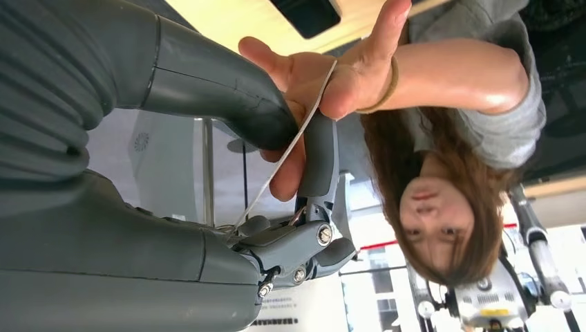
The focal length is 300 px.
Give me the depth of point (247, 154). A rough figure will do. 297 cm
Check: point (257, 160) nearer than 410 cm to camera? yep
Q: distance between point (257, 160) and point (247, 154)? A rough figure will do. 19 cm
